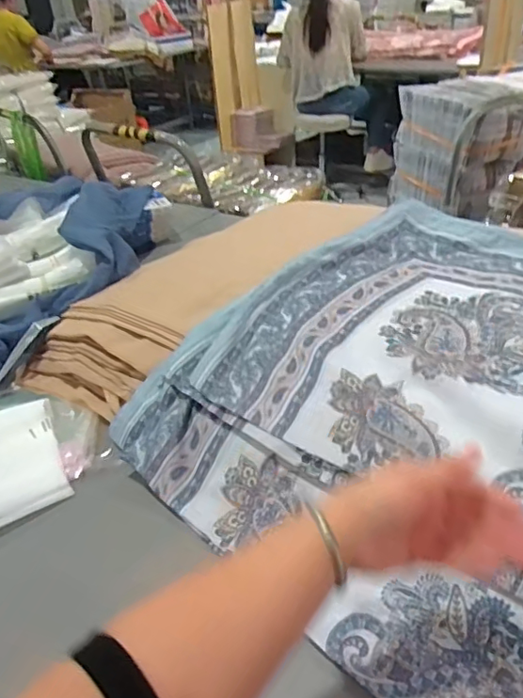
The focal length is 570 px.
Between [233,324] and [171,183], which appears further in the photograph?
[171,183]

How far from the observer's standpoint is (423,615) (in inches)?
18.74

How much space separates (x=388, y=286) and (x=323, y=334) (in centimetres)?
15.4

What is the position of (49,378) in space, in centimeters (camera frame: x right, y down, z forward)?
(-31.8, 4.6, 85.0)

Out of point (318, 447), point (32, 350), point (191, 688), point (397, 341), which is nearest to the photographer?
point (191, 688)

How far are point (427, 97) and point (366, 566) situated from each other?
166.8 cm

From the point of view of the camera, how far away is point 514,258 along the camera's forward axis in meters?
0.827

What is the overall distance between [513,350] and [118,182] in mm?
1540

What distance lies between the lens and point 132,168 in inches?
74.55

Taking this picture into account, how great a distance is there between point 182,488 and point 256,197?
3.442 feet

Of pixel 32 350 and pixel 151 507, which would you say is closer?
pixel 151 507

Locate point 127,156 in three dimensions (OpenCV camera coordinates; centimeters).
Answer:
(-43.7, -62.4, 188.9)

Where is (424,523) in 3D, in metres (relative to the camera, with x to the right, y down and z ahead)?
(0.114, 0.122, 0.390)

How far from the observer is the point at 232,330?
70.5cm

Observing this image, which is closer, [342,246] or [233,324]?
[233,324]

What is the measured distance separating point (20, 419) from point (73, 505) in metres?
0.172

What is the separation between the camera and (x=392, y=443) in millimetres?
552

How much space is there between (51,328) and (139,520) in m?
0.341

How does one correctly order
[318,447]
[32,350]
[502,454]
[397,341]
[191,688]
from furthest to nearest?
[32,350] → [397,341] → [318,447] → [502,454] → [191,688]

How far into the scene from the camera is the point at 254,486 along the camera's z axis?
600 mm

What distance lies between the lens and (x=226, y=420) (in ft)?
2.085

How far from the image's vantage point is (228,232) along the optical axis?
3.744 feet

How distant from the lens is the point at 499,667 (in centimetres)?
43.6
